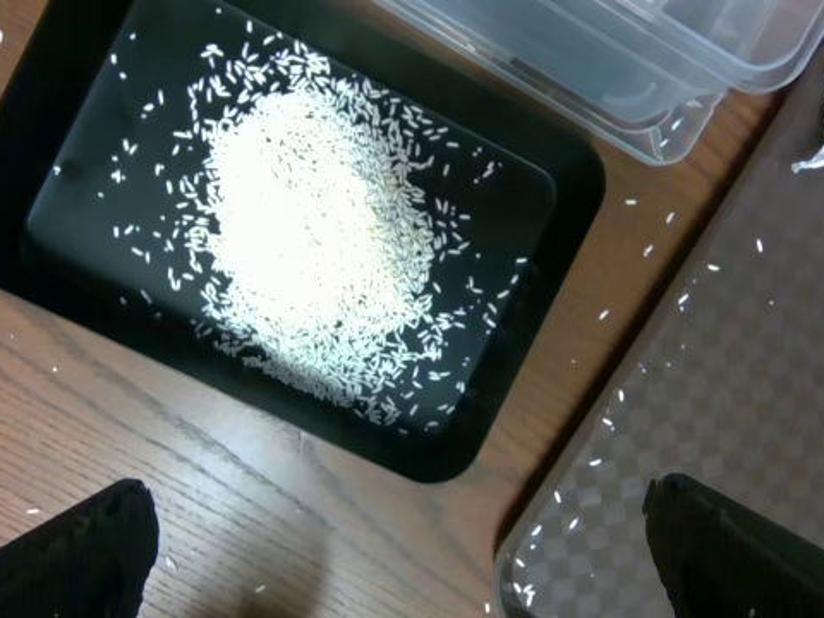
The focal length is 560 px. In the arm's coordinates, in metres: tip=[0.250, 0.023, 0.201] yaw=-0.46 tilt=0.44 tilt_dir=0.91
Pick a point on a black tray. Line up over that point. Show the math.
Black tray: at (28, 217)
Going straight down, the gripper lands at: (358, 364)
Offset right in the picture ≈ -0.172 m
Offset up in the picture ≈ 0.077 m
Picture right, in the arm's axes = (cos(yaw), sin(yaw)) = (cos(-0.46), sin(-0.46)) = (0.896, -0.444)
Picture up, in the arm's axes = (-sin(yaw), cos(yaw)) = (0.444, 0.896)
Move = offset right · picture right + offset up · picture up = -0.172 · (0.896, -0.444) + 0.077 · (0.444, 0.896) = (-0.120, 0.145) m
Target = tip + move = (0.250, 0.023) + (-0.120, 0.145) = (0.130, 0.168) m
Length of the move = √((-0.120)² + 0.145²) = 0.188 m
Lined up before moving (within 0.02 m)? 0.188 ≥ 0.02, so no
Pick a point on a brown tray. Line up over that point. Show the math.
Brown tray: at (749, 404)
Going straight down, the gripper lands at: (358, 364)
Offset right in the picture ≈ 0.225 m
Offset up in the picture ≈ -0.022 m
Picture right, in the arm's axes = (cos(yaw), sin(yaw)) = (cos(-0.46), sin(-0.46)) = (0.896, -0.444)
Picture up, in the arm's axes = (-sin(yaw), cos(yaw)) = (0.444, 0.896)
Move = offset right · picture right + offset up · picture up = 0.225 · (0.896, -0.444) + (-0.022) · (0.444, 0.896) = (0.192, -0.120) m
Target = tip + move = (0.250, 0.023) + (0.192, -0.120) = (0.442, -0.097) m
Length of the move = √(0.192² + (-0.120)²) = 0.226 m
Lined up before moving (within 0.02 m)? 0.226 ≥ 0.02, so no
